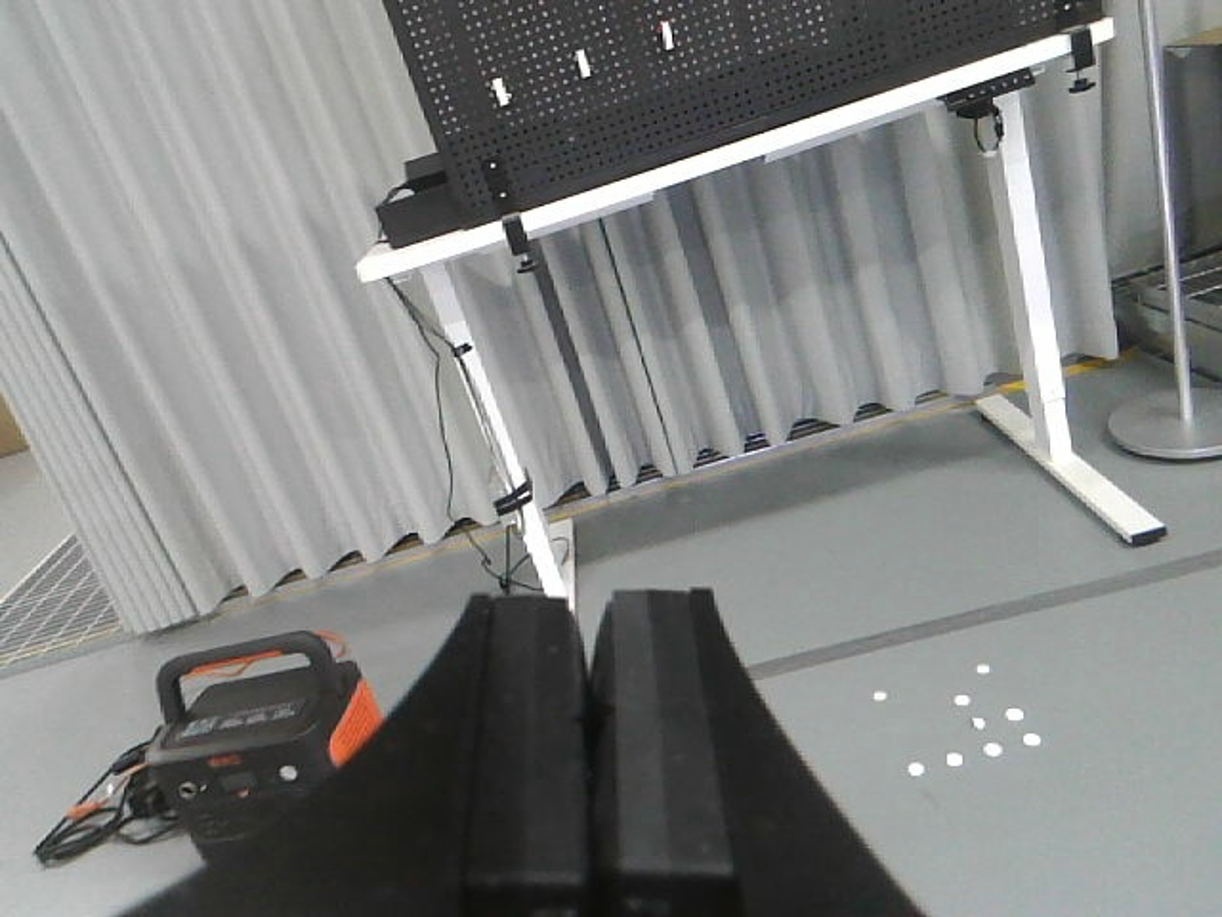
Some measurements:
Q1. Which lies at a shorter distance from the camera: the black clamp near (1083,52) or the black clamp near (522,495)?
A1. The black clamp near (1083,52), by the look of it.

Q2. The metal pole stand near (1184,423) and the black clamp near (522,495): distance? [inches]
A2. Just about 51 in.

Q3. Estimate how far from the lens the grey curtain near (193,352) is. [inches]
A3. Estimated at 89 in.

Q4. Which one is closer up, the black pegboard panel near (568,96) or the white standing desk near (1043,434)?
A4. The black pegboard panel is in front.

